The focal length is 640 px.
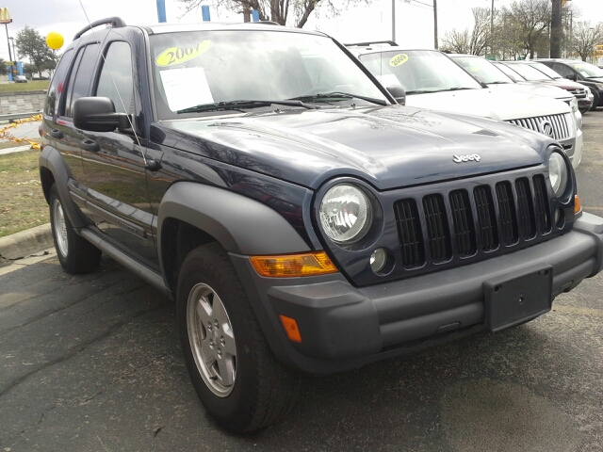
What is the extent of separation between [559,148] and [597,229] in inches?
16.8

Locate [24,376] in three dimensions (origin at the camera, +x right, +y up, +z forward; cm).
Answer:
(-150, -82, 349)

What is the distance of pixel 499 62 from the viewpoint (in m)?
17.0

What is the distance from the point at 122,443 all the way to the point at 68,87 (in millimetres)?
3038

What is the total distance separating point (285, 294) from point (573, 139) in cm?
599

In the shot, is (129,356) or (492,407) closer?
(492,407)

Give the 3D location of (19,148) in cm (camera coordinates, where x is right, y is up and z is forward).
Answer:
(-586, 161, 1334)

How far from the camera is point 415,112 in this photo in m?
3.66

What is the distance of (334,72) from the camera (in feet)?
13.8

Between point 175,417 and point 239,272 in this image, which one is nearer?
point 239,272

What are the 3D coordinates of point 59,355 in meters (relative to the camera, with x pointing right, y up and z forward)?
(-1.41, -0.75, 3.73)

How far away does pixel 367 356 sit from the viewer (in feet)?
7.79

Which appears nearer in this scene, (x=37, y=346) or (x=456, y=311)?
(x=456, y=311)

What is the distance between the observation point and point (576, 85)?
15.6m

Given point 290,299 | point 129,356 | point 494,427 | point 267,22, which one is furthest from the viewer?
point 267,22

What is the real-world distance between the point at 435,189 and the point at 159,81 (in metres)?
1.72

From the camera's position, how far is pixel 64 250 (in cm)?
540

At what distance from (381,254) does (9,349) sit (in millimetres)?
2581

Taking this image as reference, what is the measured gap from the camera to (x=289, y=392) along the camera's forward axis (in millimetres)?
2566

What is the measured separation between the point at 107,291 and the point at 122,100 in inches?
69.0

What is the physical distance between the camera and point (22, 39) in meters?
46.6

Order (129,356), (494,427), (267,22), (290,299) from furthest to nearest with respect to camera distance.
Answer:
1. (267,22)
2. (129,356)
3. (494,427)
4. (290,299)

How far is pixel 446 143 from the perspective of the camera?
282 cm
